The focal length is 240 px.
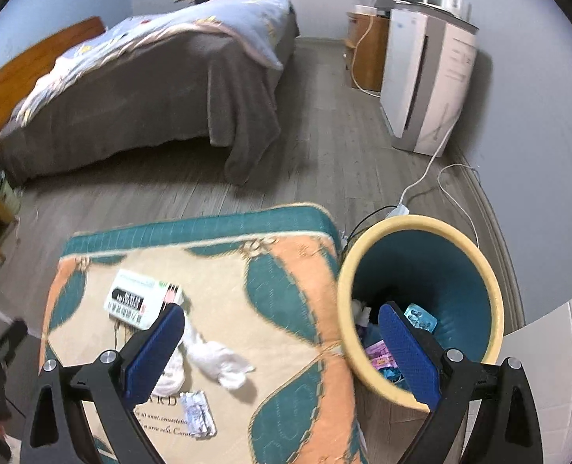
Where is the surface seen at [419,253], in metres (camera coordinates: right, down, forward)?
(0.209, 0.032, 0.336)

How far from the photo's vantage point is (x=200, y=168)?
79.8 cm

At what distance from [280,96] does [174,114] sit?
714 millimetres

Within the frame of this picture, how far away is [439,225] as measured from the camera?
0.30 m

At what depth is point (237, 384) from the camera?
0.697 ft

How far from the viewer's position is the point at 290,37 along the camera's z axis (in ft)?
4.05

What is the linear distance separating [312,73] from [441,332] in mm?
1661

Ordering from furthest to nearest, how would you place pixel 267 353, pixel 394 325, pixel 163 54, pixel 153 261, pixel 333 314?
pixel 163 54 > pixel 153 261 > pixel 333 314 > pixel 267 353 > pixel 394 325

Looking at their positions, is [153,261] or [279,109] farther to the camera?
[279,109]

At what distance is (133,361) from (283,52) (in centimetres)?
142.0

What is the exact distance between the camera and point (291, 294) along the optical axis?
0.932 ft

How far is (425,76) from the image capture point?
0.58 m

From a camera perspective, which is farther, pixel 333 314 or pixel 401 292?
pixel 401 292

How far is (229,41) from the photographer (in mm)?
459

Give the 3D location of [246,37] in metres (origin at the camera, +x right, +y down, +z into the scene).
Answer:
(-0.099, -0.516, 0.479)

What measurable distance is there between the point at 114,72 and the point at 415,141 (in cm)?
109.7

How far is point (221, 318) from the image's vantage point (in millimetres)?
274
